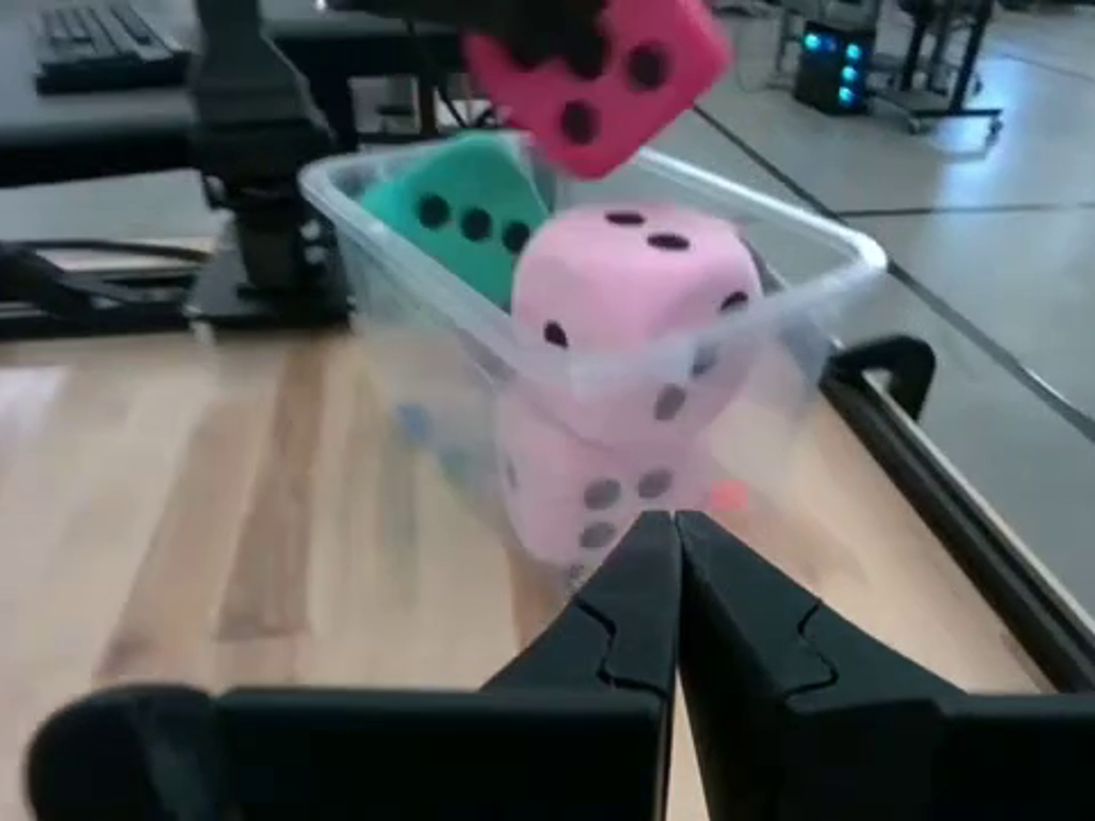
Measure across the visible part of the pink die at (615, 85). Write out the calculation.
True size: about 8.2 cm
Edge pixels: (513, 111), (727, 58)
Apparent size = sqrt((727 - 513)^2 + (111 - 58)^2) = 220 px
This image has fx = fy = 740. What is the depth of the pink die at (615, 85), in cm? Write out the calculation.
Depth = focal length * true size / apparent size = 740 * 8.2 / 220 = 27.6 cm
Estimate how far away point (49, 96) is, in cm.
78.3
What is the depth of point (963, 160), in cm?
378.6
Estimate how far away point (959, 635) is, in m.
0.34
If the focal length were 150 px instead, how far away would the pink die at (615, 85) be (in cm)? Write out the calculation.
Depth = focal length * true size / apparent size = 150 * 8.2 / 220 = 5.6 cm
